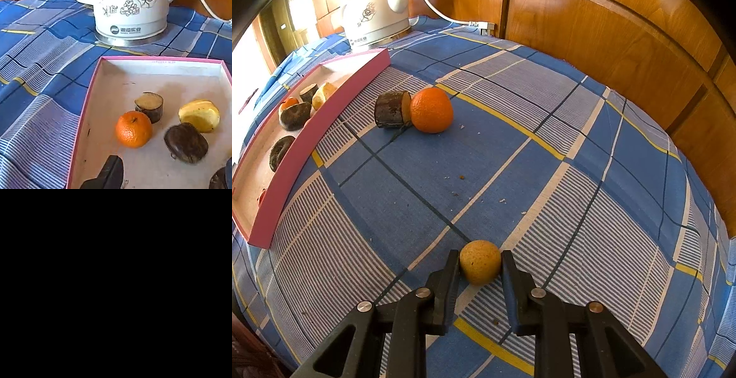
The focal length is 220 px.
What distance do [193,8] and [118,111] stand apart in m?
0.379

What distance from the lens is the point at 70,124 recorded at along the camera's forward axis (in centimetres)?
28.0

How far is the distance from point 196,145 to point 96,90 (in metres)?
0.153

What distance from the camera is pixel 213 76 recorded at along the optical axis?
318 mm

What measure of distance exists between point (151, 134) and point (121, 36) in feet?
0.768

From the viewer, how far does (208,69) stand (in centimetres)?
31.4

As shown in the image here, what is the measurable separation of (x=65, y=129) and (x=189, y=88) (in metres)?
0.183

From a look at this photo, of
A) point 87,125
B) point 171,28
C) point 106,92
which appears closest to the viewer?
point 87,125

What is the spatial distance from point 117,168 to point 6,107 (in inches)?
10.19

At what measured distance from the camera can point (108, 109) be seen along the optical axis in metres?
0.291

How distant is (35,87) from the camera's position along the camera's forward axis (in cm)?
34.5

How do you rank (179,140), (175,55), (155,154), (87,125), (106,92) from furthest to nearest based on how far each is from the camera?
(175,55), (106,92), (87,125), (155,154), (179,140)

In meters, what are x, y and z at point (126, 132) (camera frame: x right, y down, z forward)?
(0.010, 0.038, 0.223)

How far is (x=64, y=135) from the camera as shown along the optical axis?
0.269 meters

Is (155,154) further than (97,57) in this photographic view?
No

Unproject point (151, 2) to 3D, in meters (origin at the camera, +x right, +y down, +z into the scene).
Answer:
(0.056, -0.162, 0.364)

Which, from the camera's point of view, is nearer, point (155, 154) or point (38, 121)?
point (155, 154)

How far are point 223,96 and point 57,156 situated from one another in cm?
23.6

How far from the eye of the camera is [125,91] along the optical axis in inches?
12.39

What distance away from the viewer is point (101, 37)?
1.430 ft

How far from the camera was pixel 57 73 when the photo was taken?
0.359m

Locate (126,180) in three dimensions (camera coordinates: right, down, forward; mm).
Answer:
(8, 87, 214)

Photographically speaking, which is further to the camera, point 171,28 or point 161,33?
point 171,28
